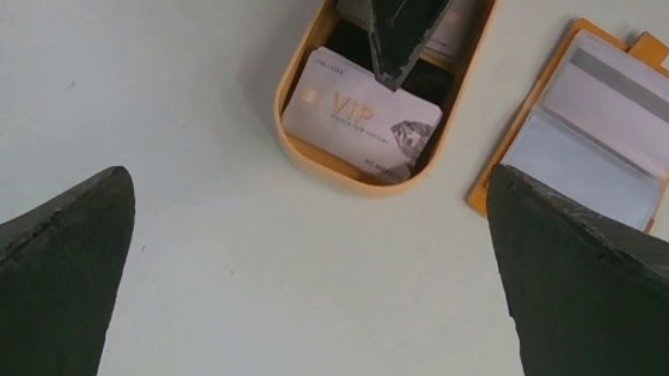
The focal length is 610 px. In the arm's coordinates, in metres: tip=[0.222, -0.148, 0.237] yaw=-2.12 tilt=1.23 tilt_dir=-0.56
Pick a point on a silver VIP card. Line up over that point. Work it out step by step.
Silver VIP card: at (368, 123)
Where the gripper would land: (300, 265)
Offset right in the image ≈ 0.041 m
Offset up in the image ≈ 0.081 m
Image right, in the arm's axes = (cos(yaw), sin(yaw)) = (cos(-2.12), sin(-2.12)) = (-0.522, -0.853)
Image up, in the arm's axes = (-sin(yaw), cos(yaw)) = (0.853, -0.522)
Move = offset right × image right + offset up × image up = 0.041 × (-0.522, -0.853) + 0.081 × (0.853, -0.522) = (0.048, -0.077) m
New position = tip + move = (0.222, -0.148) + (0.048, -0.077) = (0.270, -0.225) m
Distance to move = √(0.048² + (-0.077)²) = 0.091 m
Lined up before moving (within 0.02 m)? 0.091 ≥ 0.02, so no
